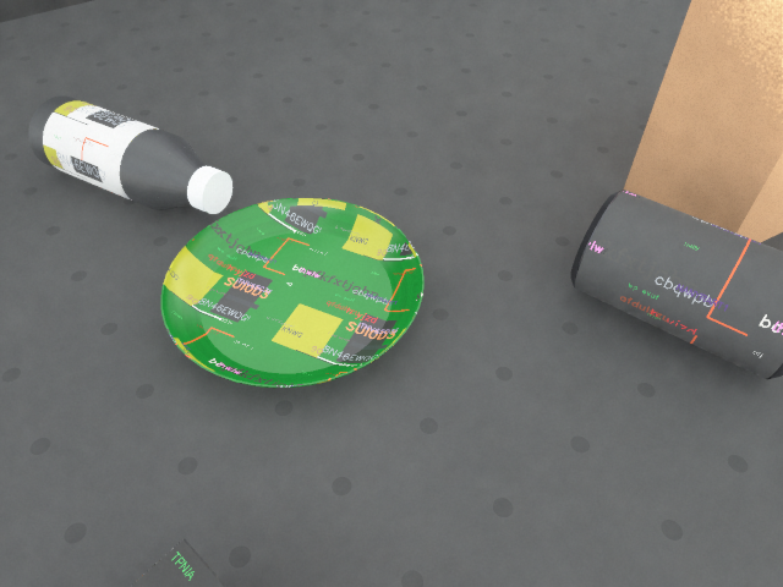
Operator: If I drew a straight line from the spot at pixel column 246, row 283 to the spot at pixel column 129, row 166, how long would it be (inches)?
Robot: 4.5 inches
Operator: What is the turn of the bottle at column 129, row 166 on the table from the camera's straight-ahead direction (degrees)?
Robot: 62°
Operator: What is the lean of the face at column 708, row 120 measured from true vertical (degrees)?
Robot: 0°
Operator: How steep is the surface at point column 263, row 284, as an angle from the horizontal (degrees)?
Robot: 0°
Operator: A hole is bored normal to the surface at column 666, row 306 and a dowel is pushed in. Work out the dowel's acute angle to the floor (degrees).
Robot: 5°
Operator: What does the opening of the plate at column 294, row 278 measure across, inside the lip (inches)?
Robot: 6.1 inches
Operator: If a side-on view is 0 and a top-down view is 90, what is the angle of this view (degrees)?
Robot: 47°
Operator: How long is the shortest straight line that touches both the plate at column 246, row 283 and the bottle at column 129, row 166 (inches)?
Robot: 0.5 inches
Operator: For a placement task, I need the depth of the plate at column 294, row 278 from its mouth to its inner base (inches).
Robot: 0.6 inches
